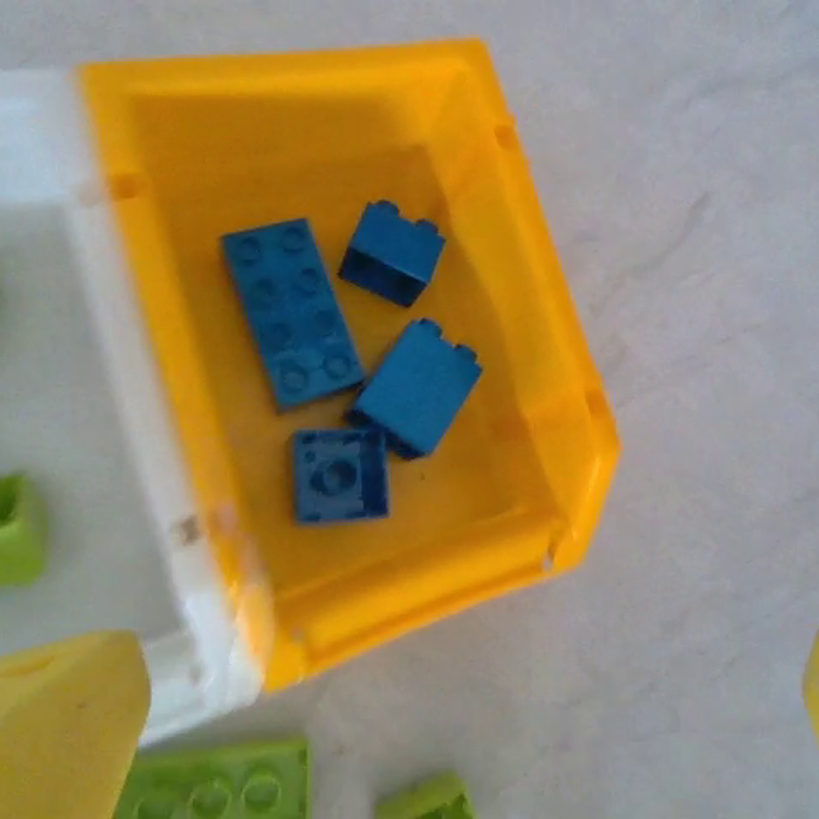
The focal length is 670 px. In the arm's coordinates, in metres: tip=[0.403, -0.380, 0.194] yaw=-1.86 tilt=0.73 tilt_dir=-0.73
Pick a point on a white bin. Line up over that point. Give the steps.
White bin: pixel (21, 120)
Spot straight below the gripper: (332, 600)
Offset right in the image ≈ -0.089 m
Offset up in the image ≈ 0.124 m
Image right, in the arm's axes = (cos(yaw), sin(yaw)) = (cos(-1.86), sin(-1.86)) = (-0.285, -0.958)
Image up, in the arm's axes = (-sin(yaw), cos(yaw)) = (0.958, -0.285)
Move = offset right · image right + offset up · image up = -0.089 · (-0.285, -0.958) + 0.124 · (0.958, -0.285) = (0.144, 0.050) m
Goal = tip + move = (0.403, -0.380) + (0.144, 0.050) = (0.547, -0.330) m
Length of the move = √(0.144² + 0.050²) = 0.152 m
Lined up before the move (within 0.02 m)? 0.152 ≥ 0.02, so no
